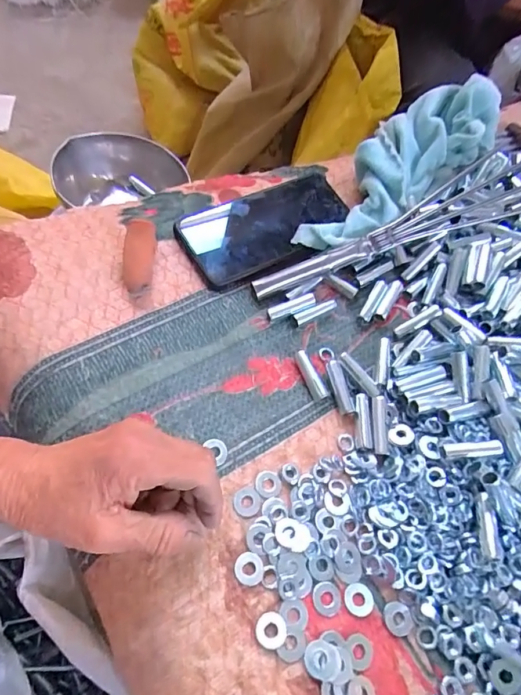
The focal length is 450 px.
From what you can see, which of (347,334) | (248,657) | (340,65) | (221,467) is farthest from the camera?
(340,65)

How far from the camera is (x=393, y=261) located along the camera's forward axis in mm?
410

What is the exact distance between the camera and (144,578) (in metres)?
0.270

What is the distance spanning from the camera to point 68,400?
1.029 ft

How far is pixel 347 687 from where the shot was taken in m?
0.262

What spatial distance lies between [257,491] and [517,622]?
183 millimetres

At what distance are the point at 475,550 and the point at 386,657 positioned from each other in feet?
0.291

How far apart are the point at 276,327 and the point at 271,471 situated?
0.118 metres

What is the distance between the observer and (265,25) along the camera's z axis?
2.366 feet

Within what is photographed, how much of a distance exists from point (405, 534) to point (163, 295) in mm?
254

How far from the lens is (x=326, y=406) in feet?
1.148

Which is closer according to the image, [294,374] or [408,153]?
[294,374]

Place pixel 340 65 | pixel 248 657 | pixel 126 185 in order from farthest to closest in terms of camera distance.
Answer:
pixel 340 65
pixel 126 185
pixel 248 657

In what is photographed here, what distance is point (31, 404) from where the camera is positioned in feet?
1.049

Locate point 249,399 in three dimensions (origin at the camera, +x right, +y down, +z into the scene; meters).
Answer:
(-0.008, 0.040, 0.341)

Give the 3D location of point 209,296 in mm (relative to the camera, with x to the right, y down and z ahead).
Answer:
(-43, -42, 371)

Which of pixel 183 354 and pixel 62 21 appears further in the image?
pixel 62 21

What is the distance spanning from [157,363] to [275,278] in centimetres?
12.1

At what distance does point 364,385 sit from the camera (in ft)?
1.153

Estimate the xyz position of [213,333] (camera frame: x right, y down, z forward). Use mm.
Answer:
(-38, -11, 359)

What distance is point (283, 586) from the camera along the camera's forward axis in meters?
0.279

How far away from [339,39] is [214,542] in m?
0.728

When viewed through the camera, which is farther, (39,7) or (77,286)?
(39,7)
